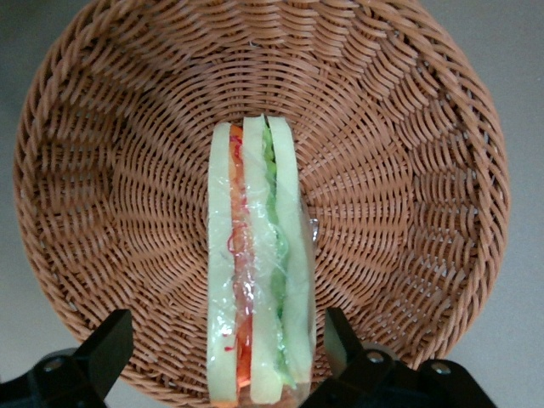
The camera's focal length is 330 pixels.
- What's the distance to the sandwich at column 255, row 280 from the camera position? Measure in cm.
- Around 14.9 cm.
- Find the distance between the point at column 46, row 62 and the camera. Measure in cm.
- Estimated at 18.1 cm.
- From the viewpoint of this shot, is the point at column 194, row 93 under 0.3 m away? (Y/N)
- Y.
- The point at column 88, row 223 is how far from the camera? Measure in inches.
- The camera is 9.3 in from the point at column 88, row 223.
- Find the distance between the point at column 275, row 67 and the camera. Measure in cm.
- Around 20.7 cm.
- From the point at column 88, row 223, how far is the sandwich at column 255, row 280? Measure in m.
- Straight line: 0.155 m.
